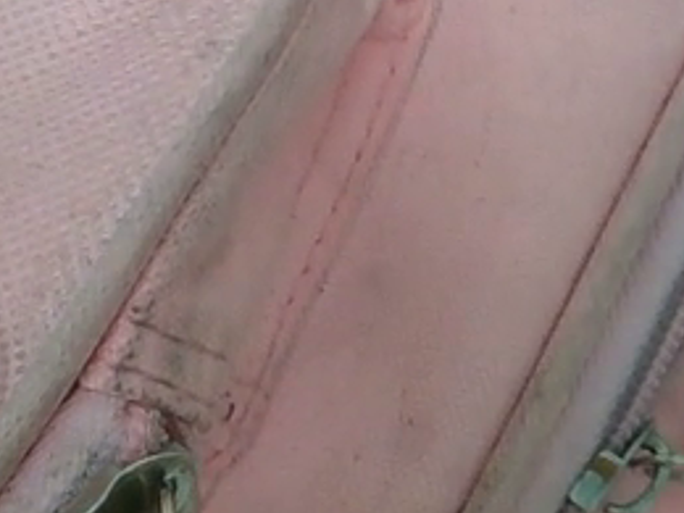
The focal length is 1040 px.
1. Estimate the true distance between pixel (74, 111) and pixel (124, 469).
4.0 centimetres
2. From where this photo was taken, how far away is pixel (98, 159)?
10.3 centimetres
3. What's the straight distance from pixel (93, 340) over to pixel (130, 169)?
1.9 centimetres
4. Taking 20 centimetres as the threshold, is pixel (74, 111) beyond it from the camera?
no
